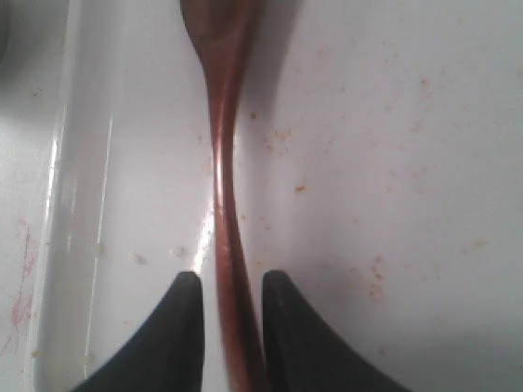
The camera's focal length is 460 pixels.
The separation between the fingertips and the spoon near column 237, row 19 measures 3.4 inches.
